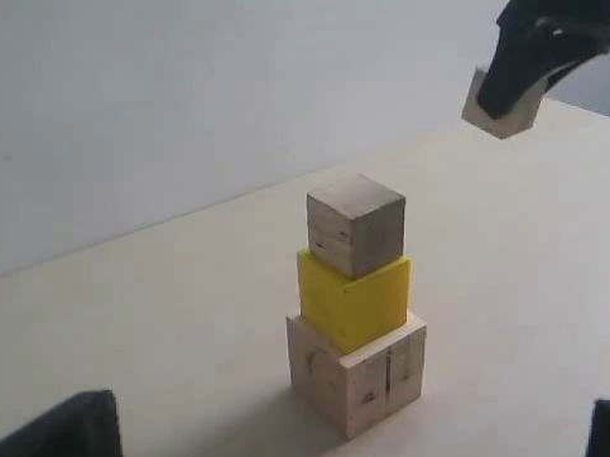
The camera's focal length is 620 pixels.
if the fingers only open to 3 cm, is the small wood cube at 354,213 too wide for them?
Yes.

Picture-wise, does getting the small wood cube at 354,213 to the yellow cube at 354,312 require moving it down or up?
down

